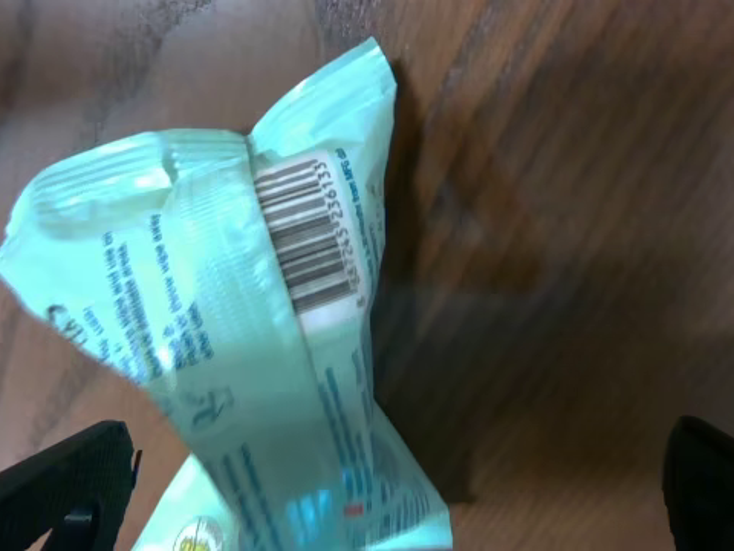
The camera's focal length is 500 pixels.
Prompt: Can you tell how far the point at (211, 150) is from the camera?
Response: 8.4 cm

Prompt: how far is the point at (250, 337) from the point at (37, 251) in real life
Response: 3.8 cm

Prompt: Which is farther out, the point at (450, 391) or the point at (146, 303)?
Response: The point at (450, 391)

